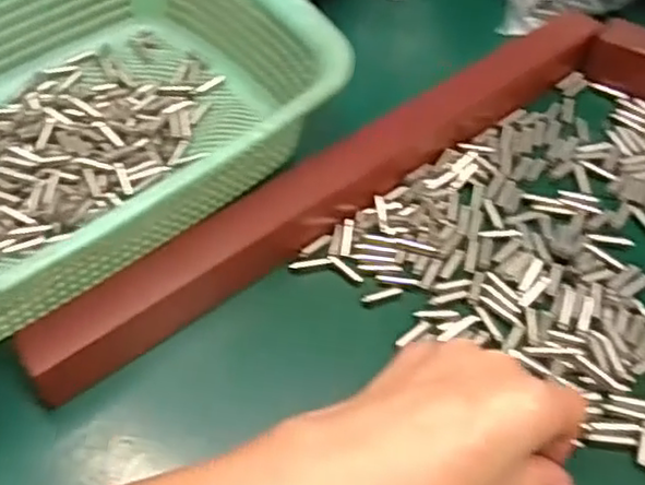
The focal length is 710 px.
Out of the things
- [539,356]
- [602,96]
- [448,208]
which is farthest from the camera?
[602,96]

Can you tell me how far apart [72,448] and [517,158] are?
29.7 cm

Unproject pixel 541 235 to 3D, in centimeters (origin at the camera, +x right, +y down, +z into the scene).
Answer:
(11.8, -0.6, 40.8)

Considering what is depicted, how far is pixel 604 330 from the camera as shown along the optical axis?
37.4 cm

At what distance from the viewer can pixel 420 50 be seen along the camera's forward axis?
611 mm

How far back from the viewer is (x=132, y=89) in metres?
0.449

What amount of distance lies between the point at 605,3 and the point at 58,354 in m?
0.428

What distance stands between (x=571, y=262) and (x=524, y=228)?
0.098 feet

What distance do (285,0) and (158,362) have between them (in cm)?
21.6

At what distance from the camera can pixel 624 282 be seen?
0.395m

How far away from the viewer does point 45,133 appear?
41.3 cm

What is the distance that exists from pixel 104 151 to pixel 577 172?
11.10 inches

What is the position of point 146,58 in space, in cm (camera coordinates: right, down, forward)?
(-12.1, -12.7, 46.7)

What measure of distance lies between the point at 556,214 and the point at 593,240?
0.024m

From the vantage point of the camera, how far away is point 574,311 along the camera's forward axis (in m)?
0.380

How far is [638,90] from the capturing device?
1.555 ft

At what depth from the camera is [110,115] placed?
0.430 metres

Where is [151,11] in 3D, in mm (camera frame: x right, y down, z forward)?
(-123, -165, 484)

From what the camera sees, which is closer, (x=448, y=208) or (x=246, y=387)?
(x=246, y=387)

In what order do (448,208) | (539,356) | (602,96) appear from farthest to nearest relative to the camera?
(602,96) > (448,208) > (539,356)

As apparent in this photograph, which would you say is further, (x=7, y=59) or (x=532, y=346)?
(x=7, y=59)

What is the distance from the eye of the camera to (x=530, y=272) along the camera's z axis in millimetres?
392

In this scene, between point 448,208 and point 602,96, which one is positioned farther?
point 602,96
